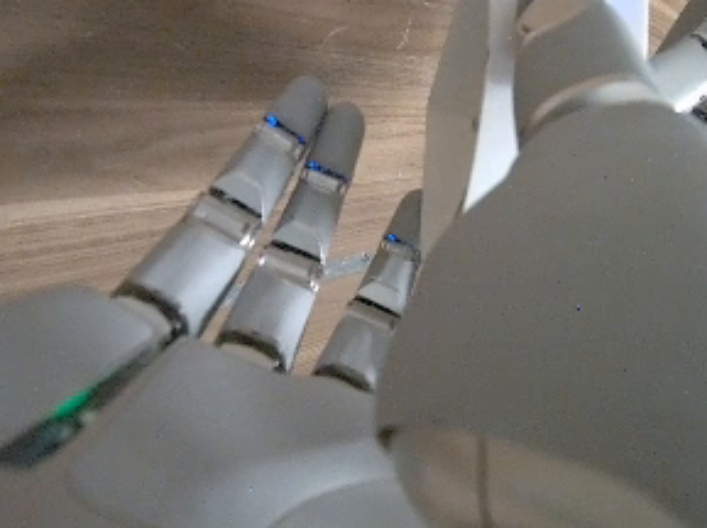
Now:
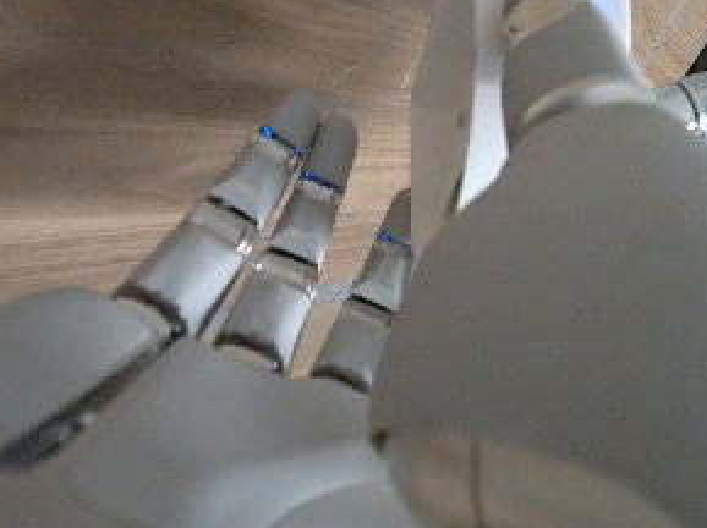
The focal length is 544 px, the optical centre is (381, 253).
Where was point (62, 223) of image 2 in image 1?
[32, 207]
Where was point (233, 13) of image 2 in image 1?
out of view
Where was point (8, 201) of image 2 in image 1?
out of view
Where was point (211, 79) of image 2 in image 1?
[178, 49]
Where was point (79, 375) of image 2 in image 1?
on the gripper
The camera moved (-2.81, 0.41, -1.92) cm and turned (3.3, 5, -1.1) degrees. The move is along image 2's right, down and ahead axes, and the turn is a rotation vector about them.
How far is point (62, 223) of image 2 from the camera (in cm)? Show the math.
In image 1: (32, 207)
Lens distortion: small
With the camera's turn undone = (32, 207) rotated by (-3.3, -5, 1.1) degrees = (-37, 229)
Parallax in x = -37 - 62 = -99 px
Pixels from centre = -37 - 381 = -418 px
Depth = (focal length * move right - pixels from centre * move ahead) / parallax = (544 * (-2.81) - (-418) * (-1.92)) / (-99) = (-1528.64 - 802.56) / (-99) = -2331.2 / (-99) = 23.5 cm
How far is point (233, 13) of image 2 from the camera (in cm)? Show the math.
In image 1: out of view, so can't triangulate
Depth ~ 23.5 cm
